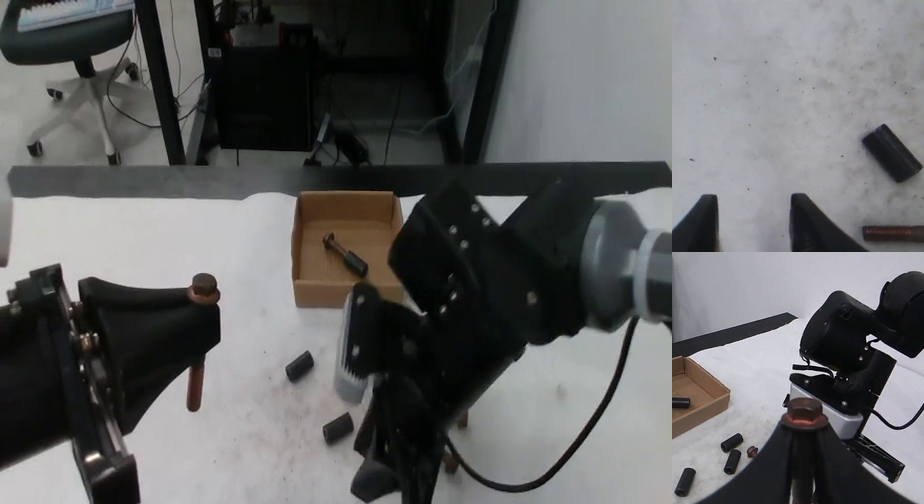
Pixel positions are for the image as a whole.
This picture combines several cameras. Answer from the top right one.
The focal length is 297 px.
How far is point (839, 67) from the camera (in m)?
0.203
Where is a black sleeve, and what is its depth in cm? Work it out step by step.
Location: (892, 153)
Edges: (880, 164), (903, 144)
Apparent span = √((903 - 880)² + (164 - 144)²) = 30 px
True span ≈ 1.8 cm
Depth = focal length · true span / apparent span = 297 · 1.8 / 30 = 17.8 cm
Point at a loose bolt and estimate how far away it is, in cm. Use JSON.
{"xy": [906, 232], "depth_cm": 17.7}
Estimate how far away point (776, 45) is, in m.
0.213
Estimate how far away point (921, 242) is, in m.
0.173
